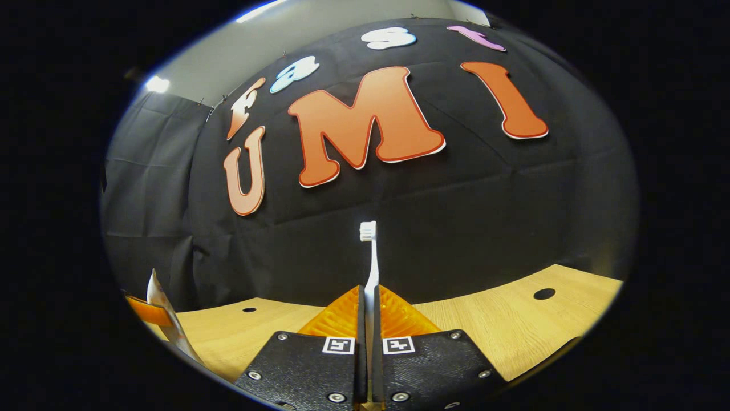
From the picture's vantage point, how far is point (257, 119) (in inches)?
20.69

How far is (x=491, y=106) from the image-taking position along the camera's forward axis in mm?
296

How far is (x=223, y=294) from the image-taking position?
0.56 meters

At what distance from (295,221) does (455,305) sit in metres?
0.50

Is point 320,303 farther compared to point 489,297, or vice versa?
point 320,303

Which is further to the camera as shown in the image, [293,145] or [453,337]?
[293,145]

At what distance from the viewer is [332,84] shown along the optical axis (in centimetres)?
41.5

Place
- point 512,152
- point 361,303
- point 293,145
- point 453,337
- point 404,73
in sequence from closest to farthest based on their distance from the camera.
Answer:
point 453,337 → point 361,303 → point 512,152 → point 404,73 → point 293,145

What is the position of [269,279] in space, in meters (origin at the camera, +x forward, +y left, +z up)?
(0.579, 0.365, -0.295)

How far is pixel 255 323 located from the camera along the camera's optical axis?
1.245ft

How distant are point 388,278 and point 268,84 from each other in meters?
0.93

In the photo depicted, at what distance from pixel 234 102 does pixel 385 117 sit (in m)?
0.85

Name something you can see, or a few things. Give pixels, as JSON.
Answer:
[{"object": "toothbrush", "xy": [371, 257]}, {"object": "toothpaste tube", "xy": [175, 333]}]

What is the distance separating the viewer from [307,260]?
503mm

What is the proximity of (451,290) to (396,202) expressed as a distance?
0.29 m

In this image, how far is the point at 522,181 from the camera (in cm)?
30.5

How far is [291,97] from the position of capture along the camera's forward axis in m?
0.47

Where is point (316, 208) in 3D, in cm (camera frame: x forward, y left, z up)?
(47.3, 13.0, 0.6)
